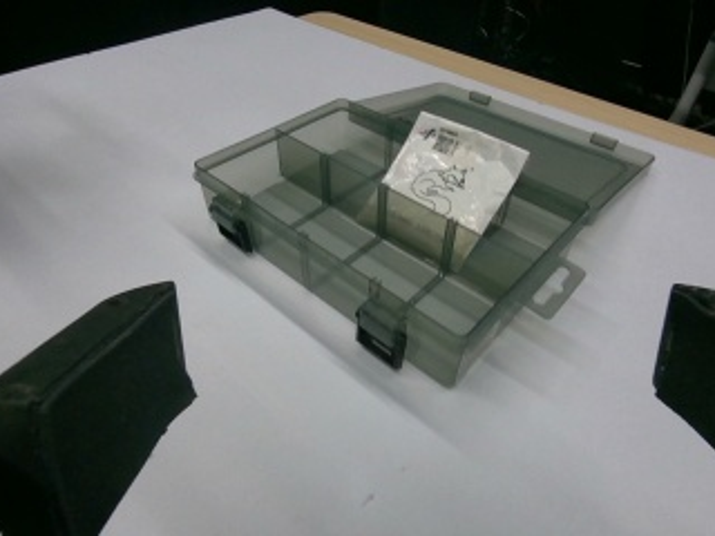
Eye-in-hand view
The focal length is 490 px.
> How much distance separates the camera from the packet @ [454, 179]? A rough figure will do. Say it as you would aloud.
Thirty centimetres.
> What's the distance to the spot at [304, 353] from the camera position? A rough figure will do. Say it as you would aloud.
Twenty-four centimetres.
> Distance from camera: which is greater, the spot at [1, 409] or the box @ [405, 235]?
The box @ [405, 235].
> dist the box @ [405, 235] to the packet @ [454, 179]? A rough figure will do. Say it as you would aloud.
Five centimetres.
> Which object has the greater depth, the spot at [313, 309] or the spot at [423, 340]?
The spot at [313, 309].
> need distance the spot at [313, 309] to the spot at [304, 353]
A rough figure will do. Say it as you would aloud.
Three centimetres.
> How far is the spot at [423, 340] located from the spot at [184, 429]? A rough figure will do. Say it as you would aloud.
Eleven centimetres.
